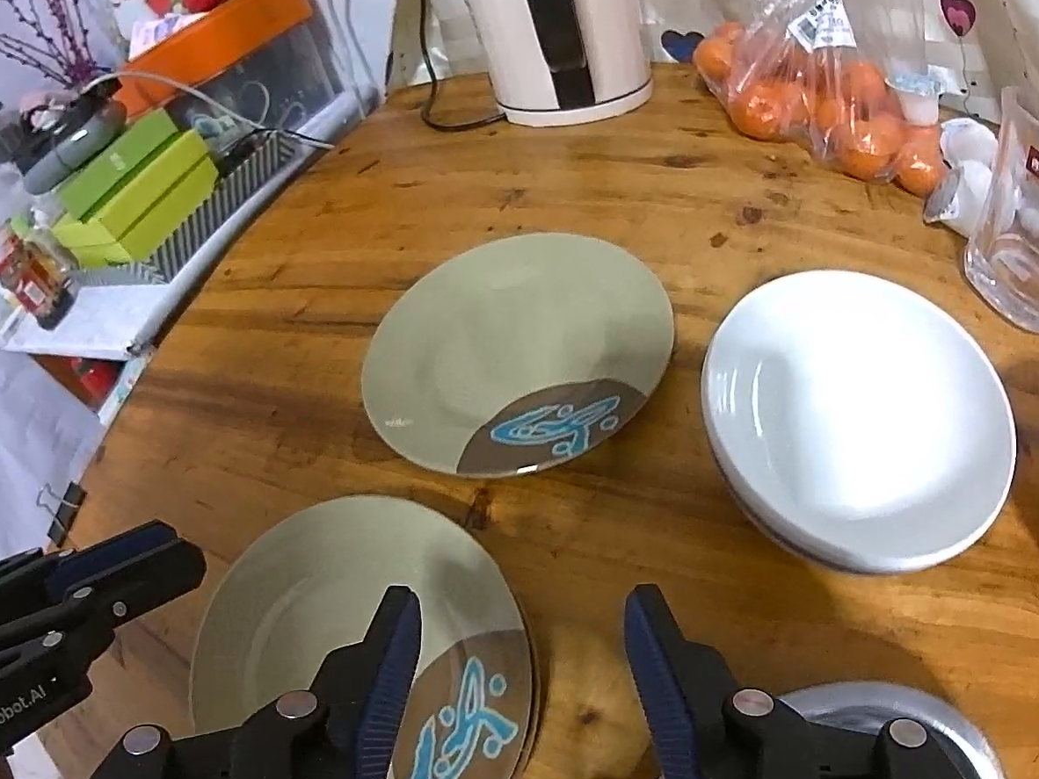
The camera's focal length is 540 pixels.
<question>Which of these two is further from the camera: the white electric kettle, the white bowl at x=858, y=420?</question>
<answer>white electric kettle</answer>
